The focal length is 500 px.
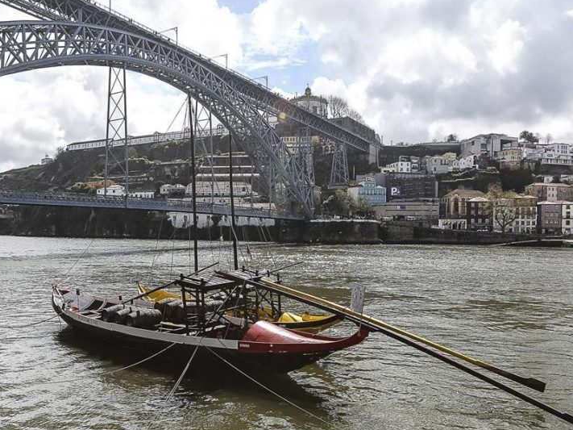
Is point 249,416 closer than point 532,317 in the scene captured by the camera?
Yes

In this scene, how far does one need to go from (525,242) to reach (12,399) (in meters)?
58.8

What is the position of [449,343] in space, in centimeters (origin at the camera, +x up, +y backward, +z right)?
(-330, -1282, 418)

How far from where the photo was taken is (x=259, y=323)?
9927 millimetres

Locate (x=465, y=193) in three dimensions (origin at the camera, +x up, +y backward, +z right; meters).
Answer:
(3.32, -76.83, 27.37)

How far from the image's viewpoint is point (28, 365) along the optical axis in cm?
1090

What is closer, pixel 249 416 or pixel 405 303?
pixel 249 416

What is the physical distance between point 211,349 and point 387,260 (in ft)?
101

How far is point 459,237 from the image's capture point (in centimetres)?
6214

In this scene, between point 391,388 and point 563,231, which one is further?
point 563,231

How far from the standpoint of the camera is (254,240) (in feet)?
234

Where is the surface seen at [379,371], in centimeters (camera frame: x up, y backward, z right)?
(-334, -1060, 198)

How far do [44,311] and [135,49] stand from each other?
32.9m

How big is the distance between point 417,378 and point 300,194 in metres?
55.4

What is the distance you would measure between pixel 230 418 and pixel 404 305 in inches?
463

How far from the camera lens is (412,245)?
201 ft

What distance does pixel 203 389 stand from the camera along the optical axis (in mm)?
9406

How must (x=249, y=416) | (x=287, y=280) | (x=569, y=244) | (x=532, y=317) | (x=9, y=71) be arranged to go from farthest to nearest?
(x=569, y=244), (x=9, y=71), (x=287, y=280), (x=532, y=317), (x=249, y=416)

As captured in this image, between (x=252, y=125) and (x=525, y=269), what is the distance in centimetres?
3377

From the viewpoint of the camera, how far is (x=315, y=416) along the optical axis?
27.0ft

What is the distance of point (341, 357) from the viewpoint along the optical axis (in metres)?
11.6

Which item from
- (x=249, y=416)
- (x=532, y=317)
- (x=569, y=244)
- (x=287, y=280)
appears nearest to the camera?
(x=249, y=416)

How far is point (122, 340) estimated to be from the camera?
37.3ft
